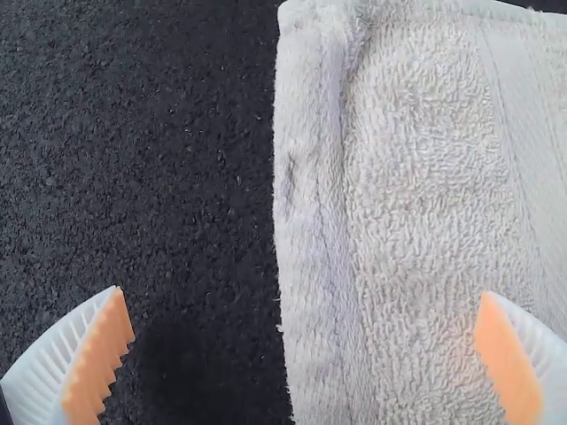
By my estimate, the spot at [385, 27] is fourteen centimetres from the camera.
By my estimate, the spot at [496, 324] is ten centimetres from the camera.
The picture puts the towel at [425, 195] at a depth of twelve centimetres.
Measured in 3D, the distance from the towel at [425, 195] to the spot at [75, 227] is nine centimetres.
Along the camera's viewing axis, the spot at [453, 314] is eleven centimetres out.
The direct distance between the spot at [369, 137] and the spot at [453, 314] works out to five centimetres.
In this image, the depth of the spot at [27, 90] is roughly fourteen centimetres.
